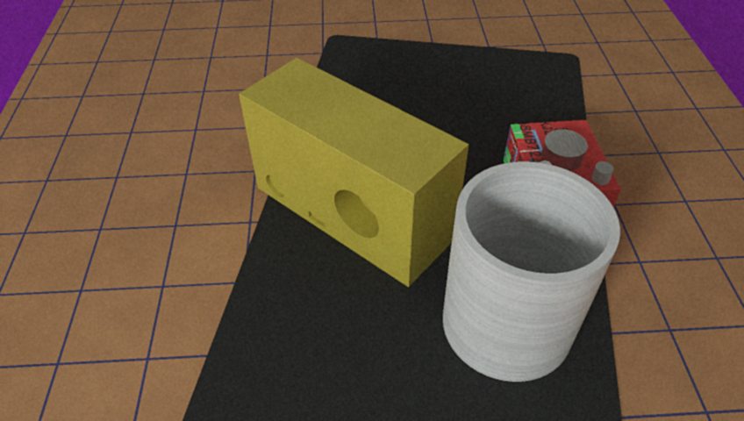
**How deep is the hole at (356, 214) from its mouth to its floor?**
~0.9 inches.

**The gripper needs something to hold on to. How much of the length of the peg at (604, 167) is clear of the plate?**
~0.5 inches.

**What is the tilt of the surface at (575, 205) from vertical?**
~0 degrees.

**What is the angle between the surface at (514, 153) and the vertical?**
~0 degrees.

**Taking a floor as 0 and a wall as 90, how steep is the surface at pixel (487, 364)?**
~89 degrees.

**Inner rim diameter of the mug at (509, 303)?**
~3.1 inches.

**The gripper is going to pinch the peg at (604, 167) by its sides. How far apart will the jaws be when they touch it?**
~0.5 inches.

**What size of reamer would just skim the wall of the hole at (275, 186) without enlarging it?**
~0.8 inches.

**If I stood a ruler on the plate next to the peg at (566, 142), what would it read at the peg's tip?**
~0.6 inches.

